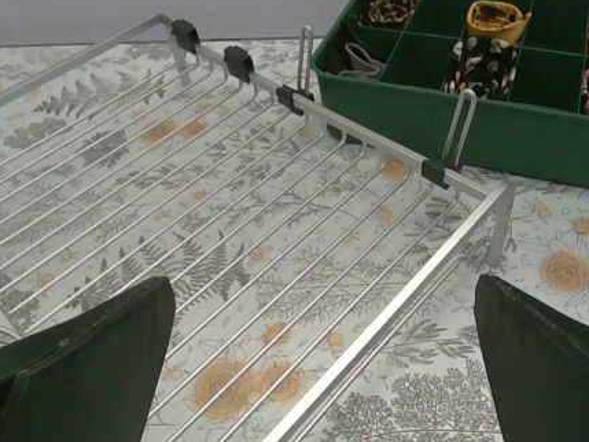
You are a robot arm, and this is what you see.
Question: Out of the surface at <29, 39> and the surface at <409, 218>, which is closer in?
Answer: surface at <409, 218>

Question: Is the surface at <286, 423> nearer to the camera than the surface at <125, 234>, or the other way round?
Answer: surface at <286, 423>

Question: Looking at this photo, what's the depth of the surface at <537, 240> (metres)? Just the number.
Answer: 0.439

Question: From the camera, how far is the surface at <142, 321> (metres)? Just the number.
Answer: 0.126

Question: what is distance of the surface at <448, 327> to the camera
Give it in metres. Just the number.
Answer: 0.399

